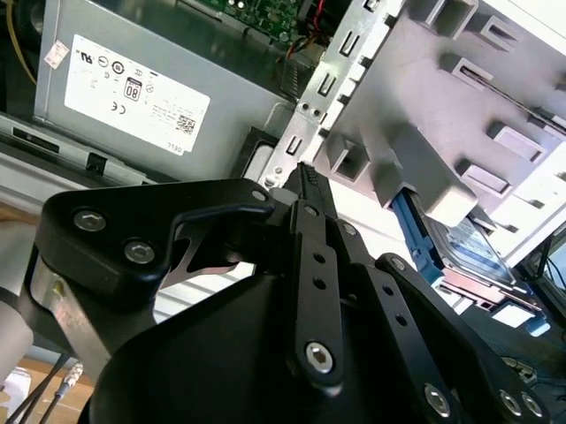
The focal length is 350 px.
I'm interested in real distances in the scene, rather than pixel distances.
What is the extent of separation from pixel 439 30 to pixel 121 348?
33.6 centimetres

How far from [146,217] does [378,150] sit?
1.055 ft

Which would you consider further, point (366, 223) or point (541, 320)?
point (366, 223)

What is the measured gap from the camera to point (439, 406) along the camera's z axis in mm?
66

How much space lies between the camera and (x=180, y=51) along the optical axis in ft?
0.61

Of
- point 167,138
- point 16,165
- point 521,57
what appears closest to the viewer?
point 167,138

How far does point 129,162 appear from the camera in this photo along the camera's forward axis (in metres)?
0.22

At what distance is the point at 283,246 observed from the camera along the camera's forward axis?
0.362 feet

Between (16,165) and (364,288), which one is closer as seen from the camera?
(364,288)

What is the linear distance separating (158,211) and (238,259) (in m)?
0.04

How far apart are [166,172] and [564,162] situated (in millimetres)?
410

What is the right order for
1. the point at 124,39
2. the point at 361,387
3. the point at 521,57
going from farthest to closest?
the point at 521,57 > the point at 124,39 > the point at 361,387

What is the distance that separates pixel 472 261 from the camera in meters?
0.29

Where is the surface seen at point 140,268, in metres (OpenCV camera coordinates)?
(-0.030, 0.012, 0.073)

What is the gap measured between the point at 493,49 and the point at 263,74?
0.23m

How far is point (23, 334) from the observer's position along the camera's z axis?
378mm

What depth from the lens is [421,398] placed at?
66 millimetres

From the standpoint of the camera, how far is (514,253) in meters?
0.44

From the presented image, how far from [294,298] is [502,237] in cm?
44.4

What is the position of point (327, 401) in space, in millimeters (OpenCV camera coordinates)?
(8, 35, 64)

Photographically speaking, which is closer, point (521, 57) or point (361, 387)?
point (361, 387)

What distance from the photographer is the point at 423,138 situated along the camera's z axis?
32.1 centimetres

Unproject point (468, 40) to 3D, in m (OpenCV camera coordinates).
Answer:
(0.166, -0.151, 0.309)
